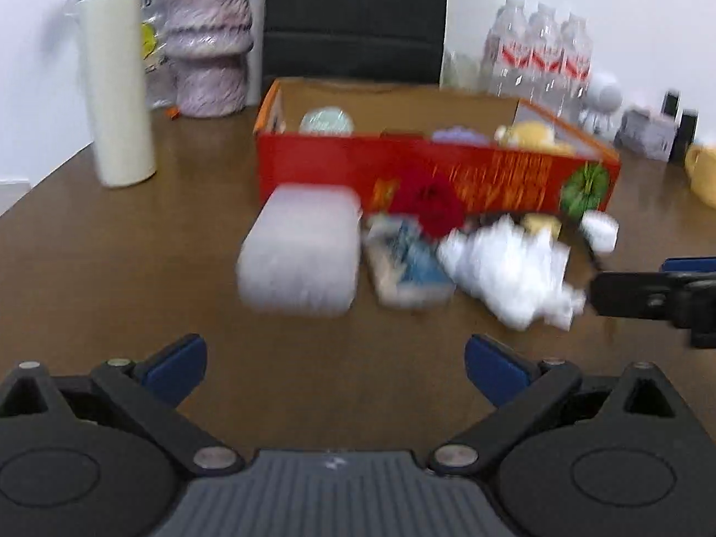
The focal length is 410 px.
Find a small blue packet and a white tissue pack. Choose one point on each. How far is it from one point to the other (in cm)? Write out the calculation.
Small blue packet: pixel (407, 260), depth ≈ 24.9 cm
White tissue pack: pixel (304, 250), depth ≈ 21.9 cm
Difference in the image plane ≈ 6.1 cm
Depth difference = 24.9 - 21.9 = 3.0 cm
Total distance = √(difference in the image plane² + depth difference²) = √(6.1² + 3.0²) = 6.8 cm
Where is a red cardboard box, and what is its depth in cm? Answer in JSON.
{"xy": [454, 174], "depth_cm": 30.6}
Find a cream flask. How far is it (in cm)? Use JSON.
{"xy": [119, 70], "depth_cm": 30.9}
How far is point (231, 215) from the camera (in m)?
0.324
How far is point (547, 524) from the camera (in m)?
0.040
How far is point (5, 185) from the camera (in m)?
0.721
